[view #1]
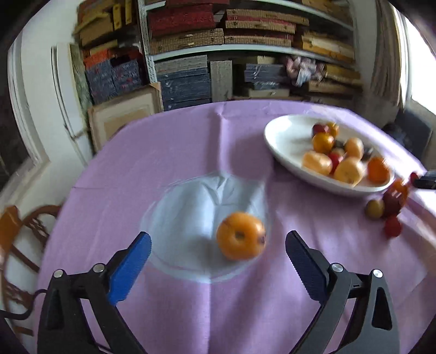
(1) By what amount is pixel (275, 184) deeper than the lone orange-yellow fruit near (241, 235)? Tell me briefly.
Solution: Just about 8.7cm.
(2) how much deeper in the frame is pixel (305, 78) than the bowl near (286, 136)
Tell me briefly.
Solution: The gap is 67.8cm.
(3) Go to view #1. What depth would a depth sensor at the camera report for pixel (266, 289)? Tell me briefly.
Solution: I'd say 12.3cm.
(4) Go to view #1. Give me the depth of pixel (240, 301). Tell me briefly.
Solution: Estimated at 11.9cm.
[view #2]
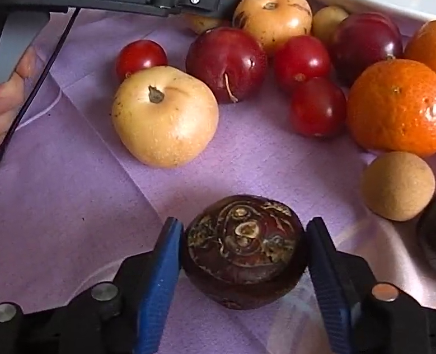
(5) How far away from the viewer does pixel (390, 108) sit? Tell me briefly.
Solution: Maybe 11.2cm.
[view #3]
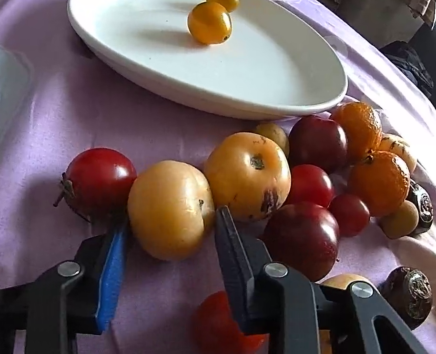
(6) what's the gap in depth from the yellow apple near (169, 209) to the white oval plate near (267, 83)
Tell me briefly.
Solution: About 13.2cm.
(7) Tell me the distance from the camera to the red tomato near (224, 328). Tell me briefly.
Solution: About 9.7cm from the camera.
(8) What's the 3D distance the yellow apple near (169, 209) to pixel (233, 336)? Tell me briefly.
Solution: Looks like 5.3cm.
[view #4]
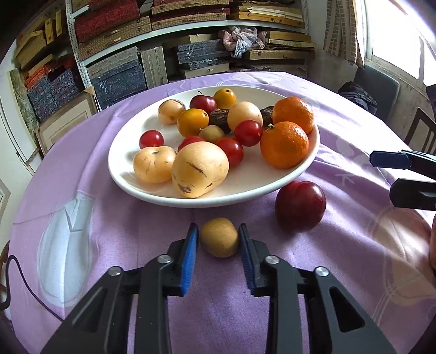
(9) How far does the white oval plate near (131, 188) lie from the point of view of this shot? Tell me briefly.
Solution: Approximately 12.1cm.
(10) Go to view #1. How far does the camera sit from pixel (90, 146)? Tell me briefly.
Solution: Roughly 112.1cm from the viewpoint.
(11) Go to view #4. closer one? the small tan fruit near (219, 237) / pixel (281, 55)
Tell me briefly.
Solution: Should be the small tan fruit near (219, 237).
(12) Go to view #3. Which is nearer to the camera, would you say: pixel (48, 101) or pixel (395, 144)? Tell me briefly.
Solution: Pixel (48, 101) is in front.
